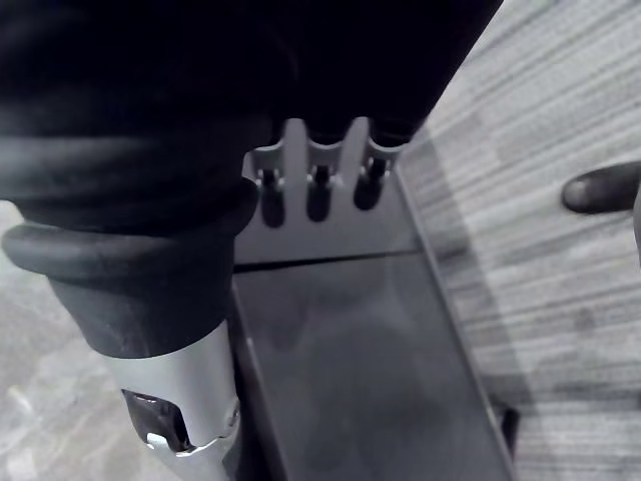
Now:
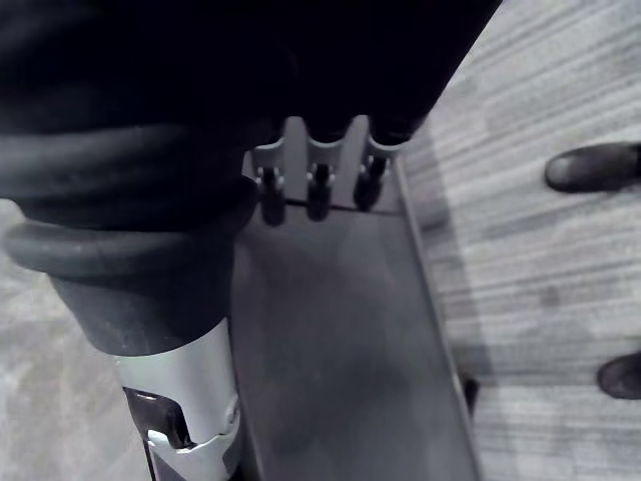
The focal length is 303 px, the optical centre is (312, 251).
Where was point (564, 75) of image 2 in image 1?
[569, 102]
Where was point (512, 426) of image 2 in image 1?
[559, 457]
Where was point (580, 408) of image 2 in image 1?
[628, 434]
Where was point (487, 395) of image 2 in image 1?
[529, 425]
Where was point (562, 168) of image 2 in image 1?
[579, 191]
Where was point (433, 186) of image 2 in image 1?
[449, 216]
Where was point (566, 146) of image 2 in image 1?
[580, 169]
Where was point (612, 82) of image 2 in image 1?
[619, 105]
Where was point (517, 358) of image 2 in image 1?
[557, 384]
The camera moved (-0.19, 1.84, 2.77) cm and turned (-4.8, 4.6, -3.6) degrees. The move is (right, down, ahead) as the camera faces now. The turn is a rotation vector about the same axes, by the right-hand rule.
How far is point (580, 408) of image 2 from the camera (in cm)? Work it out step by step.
Match in image 1: (628, 434)
Lens distortion: too large to triangulate
Estimated depth ≈ 49.6 cm
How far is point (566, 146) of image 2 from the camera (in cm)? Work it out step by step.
Match in image 1: (580, 169)
Lens distortion: small
Corrected for the turn = (580, 169) rotated by (4.8, -4.6, 3.6) degrees = (550, 163)
Parallax in y = 163 − 146 = 17 px
Pixels from centre = 163 − 251 = -88 px
Depth = (focal length × move down − pixels from centre × move ahead) ÷ parallax = (303 × 1.84 − (-88) × 2.77) ÷ 17 = (557.52 − (-243.76)) ÷ 17 = 801.28 ÷ 17 = 47.1 cm
